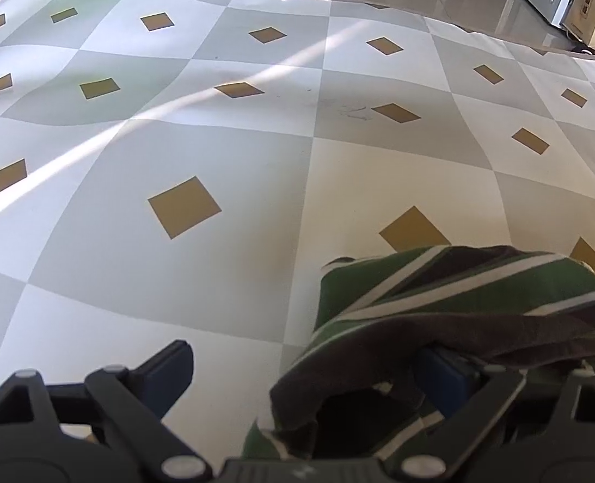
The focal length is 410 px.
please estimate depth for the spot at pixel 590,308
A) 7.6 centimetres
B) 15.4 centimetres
B
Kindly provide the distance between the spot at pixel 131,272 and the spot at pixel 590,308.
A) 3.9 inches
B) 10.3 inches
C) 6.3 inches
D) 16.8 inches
B
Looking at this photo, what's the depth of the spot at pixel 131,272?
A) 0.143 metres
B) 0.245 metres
B
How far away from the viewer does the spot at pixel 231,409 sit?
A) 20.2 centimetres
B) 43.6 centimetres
A
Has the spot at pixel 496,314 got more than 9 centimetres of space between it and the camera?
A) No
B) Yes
B
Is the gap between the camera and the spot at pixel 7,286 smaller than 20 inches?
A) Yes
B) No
A
